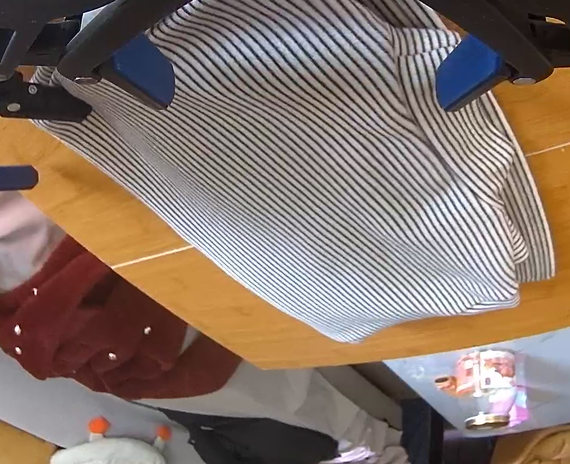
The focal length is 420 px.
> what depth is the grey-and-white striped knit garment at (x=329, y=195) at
21.8cm.
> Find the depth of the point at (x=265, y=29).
14.9cm.
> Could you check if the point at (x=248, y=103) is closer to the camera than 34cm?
Yes.
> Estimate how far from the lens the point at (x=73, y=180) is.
29.7cm.
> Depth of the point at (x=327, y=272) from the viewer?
26.7cm.
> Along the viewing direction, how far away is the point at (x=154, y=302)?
80.0cm.
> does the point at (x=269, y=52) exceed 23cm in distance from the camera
No.
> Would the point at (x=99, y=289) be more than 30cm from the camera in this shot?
Yes.
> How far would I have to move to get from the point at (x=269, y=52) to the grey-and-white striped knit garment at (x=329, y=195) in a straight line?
8.6cm.
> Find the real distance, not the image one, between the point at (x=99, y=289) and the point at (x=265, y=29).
67.5cm.
